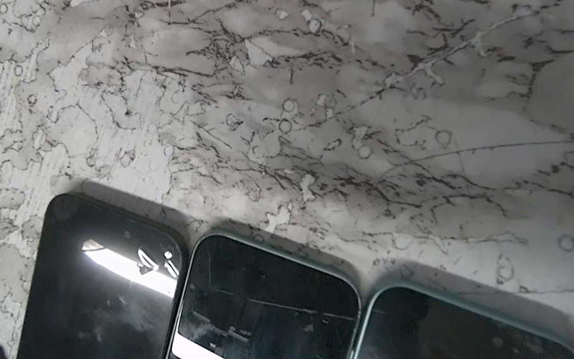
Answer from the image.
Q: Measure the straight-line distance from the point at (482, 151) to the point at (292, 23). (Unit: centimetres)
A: Roughly 8.6 cm.
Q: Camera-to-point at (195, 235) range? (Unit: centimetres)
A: Roughly 18.9 cm.
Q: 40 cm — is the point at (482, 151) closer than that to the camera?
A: Yes.
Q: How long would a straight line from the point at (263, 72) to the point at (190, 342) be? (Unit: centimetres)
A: Roughly 11.3 cm.
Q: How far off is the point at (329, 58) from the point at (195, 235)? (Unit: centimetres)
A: Roughly 9.2 cm.
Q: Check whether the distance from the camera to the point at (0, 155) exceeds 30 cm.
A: No.
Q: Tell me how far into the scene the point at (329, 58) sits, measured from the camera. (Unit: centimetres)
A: Roughly 17.5 cm.
